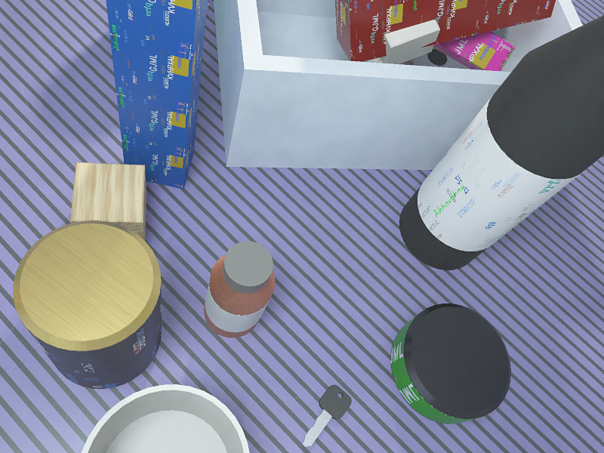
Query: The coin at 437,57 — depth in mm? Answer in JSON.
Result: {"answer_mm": 582}
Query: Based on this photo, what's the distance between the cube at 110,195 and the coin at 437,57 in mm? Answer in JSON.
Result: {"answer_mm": 379}
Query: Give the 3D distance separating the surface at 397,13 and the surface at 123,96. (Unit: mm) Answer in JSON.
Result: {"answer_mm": 206}
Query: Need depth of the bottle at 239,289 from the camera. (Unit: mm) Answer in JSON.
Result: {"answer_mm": 332}
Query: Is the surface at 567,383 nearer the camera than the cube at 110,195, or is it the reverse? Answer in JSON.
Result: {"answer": "cube at 110,195"}
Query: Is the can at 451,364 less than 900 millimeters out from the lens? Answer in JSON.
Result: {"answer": true}
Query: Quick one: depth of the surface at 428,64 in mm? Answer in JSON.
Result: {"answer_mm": 577}
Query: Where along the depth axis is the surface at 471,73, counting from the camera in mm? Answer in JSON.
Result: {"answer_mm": 411}
